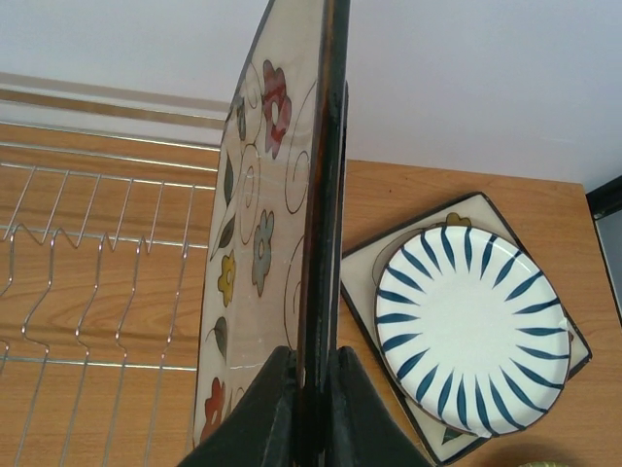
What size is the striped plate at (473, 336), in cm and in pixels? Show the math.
Physical span ≈ 20.0 cm
Edge pixels: (412, 240), (533, 422)
Apparent span = √((533 − 412)² + (422 − 240)²) = 219 px
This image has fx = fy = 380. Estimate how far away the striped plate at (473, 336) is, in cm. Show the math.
Depth = focal length × physical span / apparent span = 380 × 20.0 / 219 = 34.7 cm
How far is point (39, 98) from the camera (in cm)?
35.8
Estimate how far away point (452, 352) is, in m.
0.36
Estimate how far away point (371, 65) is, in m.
0.31
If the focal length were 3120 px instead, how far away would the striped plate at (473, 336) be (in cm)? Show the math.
Depth = focal length × physical span / apparent span = 3120 × 20.0 / 219 = 284.9 cm
